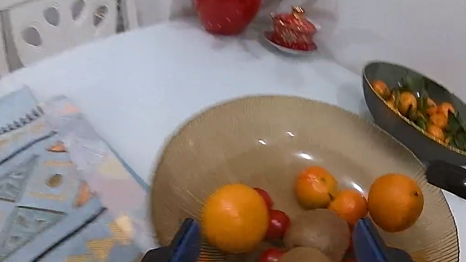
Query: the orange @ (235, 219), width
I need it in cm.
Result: approximately 5.3 centimeters
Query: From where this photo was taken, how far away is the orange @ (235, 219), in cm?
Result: approximately 21.2 centimeters
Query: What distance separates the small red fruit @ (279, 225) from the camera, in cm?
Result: approximately 24.5 centimeters
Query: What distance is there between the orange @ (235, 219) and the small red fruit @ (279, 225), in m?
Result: approximately 0.049 meters
